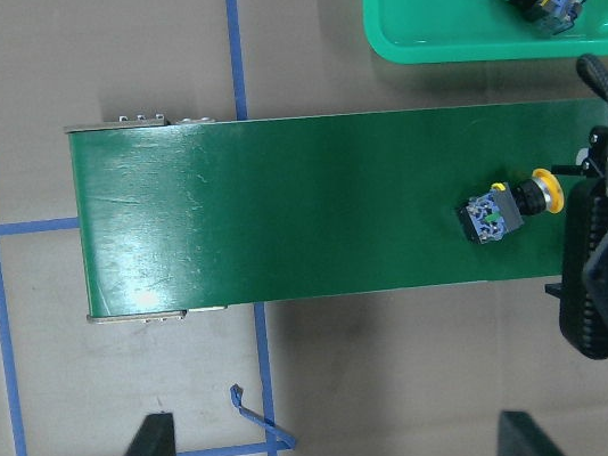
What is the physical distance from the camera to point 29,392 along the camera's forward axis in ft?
1.644

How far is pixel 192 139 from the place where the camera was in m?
0.419

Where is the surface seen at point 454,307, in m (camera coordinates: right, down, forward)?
(0.151, 0.079, 0.529)

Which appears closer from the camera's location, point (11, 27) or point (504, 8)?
point (11, 27)

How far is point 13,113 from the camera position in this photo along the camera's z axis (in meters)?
0.475

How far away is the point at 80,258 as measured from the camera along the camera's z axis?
49.3 cm

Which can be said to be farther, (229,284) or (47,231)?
(47,231)

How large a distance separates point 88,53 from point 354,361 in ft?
1.265

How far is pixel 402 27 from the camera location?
496 millimetres

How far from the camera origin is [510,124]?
0.441m

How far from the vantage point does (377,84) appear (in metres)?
0.501

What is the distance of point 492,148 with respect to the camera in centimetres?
44.1

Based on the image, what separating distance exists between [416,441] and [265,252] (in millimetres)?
269

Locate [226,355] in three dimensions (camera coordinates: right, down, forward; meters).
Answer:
(-0.076, 0.124, 0.514)

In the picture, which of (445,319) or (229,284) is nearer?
(229,284)

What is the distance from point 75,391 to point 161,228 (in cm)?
20.5

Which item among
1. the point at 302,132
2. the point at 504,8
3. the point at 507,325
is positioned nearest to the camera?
the point at 302,132

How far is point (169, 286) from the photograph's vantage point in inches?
16.88

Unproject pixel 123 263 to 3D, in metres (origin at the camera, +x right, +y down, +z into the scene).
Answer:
(-0.146, 0.029, 0.424)

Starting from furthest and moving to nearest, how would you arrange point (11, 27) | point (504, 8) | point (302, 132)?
point (504, 8), point (11, 27), point (302, 132)

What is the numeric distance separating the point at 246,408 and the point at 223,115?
28.5cm

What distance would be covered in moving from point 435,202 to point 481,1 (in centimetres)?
21.1

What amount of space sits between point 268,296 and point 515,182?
0.228 metres
